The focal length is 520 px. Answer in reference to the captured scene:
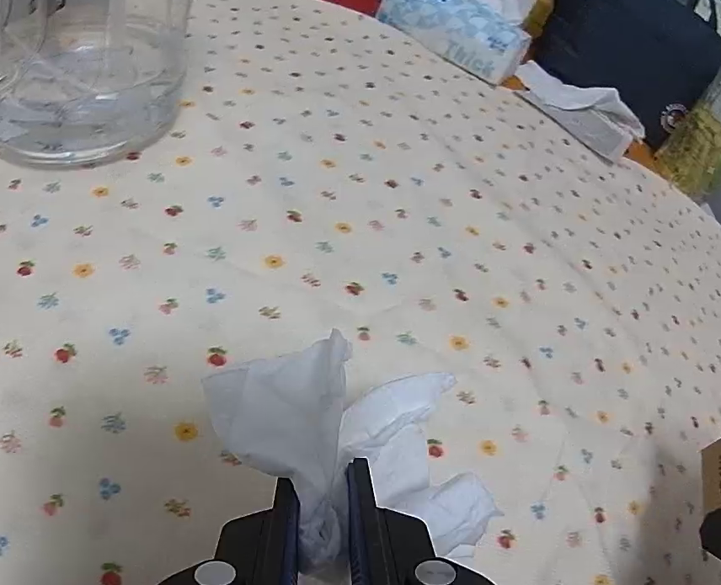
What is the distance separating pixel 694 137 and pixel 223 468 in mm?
601

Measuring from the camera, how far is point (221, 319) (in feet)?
0.64

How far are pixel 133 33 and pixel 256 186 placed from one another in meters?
0.10

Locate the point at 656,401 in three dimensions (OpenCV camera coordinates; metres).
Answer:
(0.174, 0.059, 0.262)

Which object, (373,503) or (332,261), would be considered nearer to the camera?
(373,503)

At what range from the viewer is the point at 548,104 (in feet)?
1.62

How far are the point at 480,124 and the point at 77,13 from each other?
0.30m

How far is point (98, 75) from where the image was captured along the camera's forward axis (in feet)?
0.66

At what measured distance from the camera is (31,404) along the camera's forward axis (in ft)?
0.48

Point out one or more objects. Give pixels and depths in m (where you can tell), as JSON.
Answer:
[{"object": "clear plastic jug", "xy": [80, 1]}, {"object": "navy bag", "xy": [627, 43], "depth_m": 0.506}, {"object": "crumpled white tissue", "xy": [320, 413], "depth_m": 0.119}, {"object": "tissue box", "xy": [455, 30], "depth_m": 0.433}]

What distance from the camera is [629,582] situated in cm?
18.1

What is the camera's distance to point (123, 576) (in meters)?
0.12

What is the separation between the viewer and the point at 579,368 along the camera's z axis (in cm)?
25.2

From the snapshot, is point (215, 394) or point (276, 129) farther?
point (276, 129)

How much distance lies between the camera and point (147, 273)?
196 millimetres

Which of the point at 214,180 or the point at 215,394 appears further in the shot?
the point at 214,180

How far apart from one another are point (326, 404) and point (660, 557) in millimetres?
197

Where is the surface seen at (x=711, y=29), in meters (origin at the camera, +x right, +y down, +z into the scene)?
(0.437, -0.335, 0.471)
